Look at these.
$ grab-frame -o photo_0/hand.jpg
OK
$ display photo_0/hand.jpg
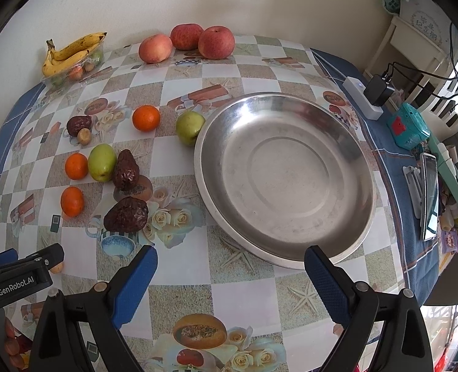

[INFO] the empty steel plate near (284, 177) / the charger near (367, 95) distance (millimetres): 298
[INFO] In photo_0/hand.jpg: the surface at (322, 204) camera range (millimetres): 214
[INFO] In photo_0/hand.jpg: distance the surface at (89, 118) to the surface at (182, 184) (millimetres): 202
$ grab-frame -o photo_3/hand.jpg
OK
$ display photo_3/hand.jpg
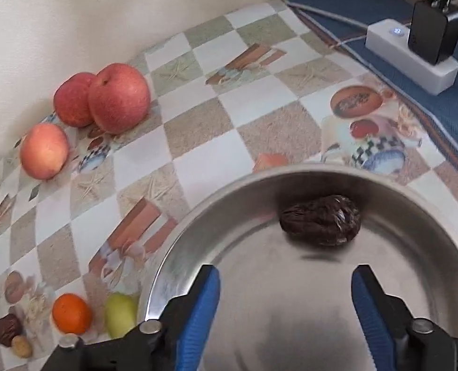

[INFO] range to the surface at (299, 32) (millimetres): 334
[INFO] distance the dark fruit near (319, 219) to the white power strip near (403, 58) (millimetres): 216
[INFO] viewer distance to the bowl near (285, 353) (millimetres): 171
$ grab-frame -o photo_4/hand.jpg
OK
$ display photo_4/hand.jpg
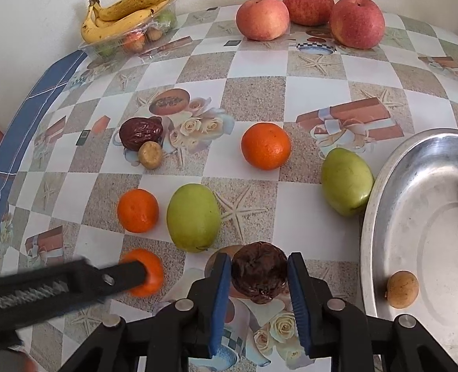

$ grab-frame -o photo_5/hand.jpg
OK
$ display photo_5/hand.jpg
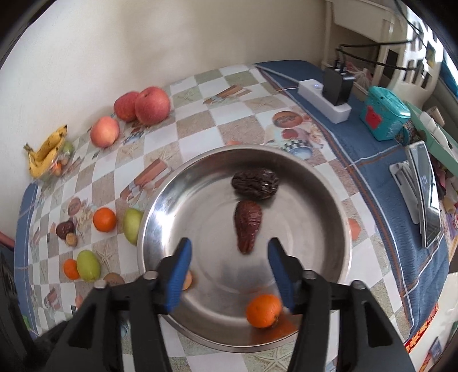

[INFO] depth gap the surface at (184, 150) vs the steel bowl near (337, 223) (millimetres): 95
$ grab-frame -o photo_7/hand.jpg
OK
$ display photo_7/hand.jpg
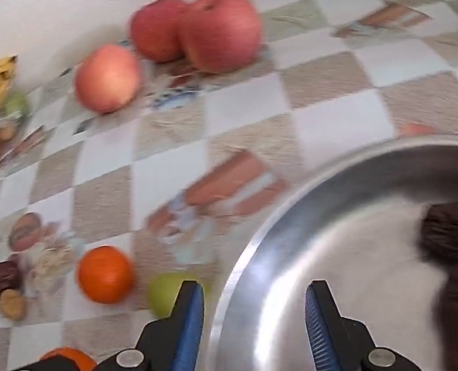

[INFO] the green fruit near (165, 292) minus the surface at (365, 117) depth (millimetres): -49
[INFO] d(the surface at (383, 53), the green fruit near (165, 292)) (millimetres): 243
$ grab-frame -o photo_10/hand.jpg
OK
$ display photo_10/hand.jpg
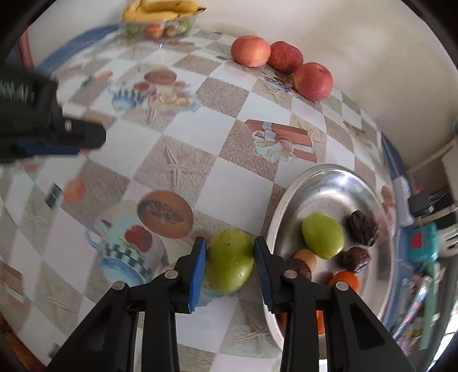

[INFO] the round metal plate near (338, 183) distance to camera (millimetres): 188
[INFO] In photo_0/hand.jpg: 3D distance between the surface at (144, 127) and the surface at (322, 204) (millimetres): 246
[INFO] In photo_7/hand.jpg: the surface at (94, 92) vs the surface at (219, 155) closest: surface at (219, 155)
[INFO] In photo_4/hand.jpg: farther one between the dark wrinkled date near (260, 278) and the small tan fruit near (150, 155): small tan fruit
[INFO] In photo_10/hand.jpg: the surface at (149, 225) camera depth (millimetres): 139
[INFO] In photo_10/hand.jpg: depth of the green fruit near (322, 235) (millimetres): 143
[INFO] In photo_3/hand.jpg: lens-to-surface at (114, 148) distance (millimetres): 313
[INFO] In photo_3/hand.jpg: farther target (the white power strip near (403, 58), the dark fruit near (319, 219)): white power strip
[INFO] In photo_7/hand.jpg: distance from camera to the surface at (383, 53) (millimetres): 261
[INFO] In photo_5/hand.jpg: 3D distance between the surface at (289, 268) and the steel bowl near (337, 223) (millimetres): 116
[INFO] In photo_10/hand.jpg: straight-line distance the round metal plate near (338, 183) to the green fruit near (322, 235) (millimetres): 85
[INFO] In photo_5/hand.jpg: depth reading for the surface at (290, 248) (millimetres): 183
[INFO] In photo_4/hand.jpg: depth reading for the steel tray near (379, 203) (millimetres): 133
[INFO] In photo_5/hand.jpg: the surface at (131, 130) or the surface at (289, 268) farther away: surface at (131, 130)
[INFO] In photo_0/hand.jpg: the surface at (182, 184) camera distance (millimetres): 210
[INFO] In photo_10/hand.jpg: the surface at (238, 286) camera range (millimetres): 115
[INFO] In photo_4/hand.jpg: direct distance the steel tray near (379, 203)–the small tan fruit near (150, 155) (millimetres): 190
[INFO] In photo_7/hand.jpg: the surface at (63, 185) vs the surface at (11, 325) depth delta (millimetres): 63
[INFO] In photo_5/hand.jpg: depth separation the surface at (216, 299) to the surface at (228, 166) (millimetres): 54
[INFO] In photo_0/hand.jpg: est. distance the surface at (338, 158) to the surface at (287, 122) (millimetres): 91
